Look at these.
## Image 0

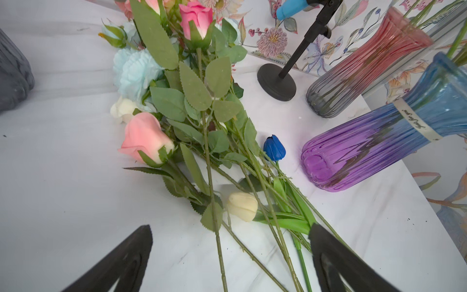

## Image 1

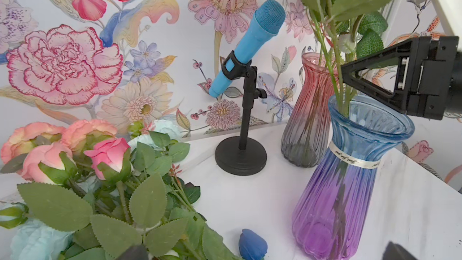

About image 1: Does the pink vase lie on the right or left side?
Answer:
right
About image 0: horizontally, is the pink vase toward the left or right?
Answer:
right
